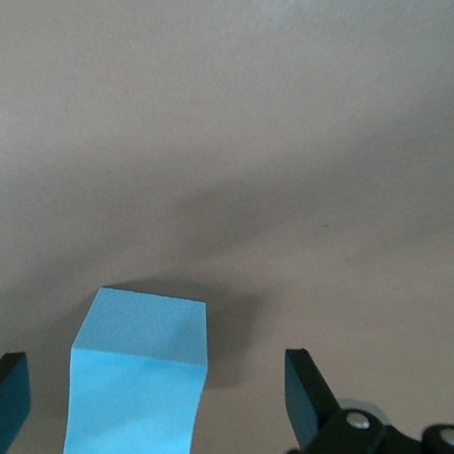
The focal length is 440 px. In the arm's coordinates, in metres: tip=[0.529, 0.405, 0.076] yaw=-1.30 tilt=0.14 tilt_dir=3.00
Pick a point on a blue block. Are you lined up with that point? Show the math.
Blue block: pixel (135, 383)
Spot straight below the gripper: (172, 276)
Offset right in the picture: about -0.012 m
Offset up in the picture: about -0.022 m
Picture right, in the arm's axes = (cos(yaw), sin(yaw)) = (cos(-1.30), sin(-1.30)) = (0.267, -0.964)
Picture up, in the arm's axes = (-sin(yaw), cos(yaw)) = (0.964, 0.267)
Move = offset right * picture right + offset up * picture up = -0.012 * (0.267, -0.964) + (-0.022) * (0.964, 0.267) = (-0.024, 0.006) m
Target = tip + move = (0.529, 0.405) + (-0.024, 0.006) = (0.505, 0.411) m
Distance to move = sqrt((-0.024)^2 + 0.006^2) = 0.025 m
Lined up (within 0.02 m)? 0.025 >= 0.02, so no
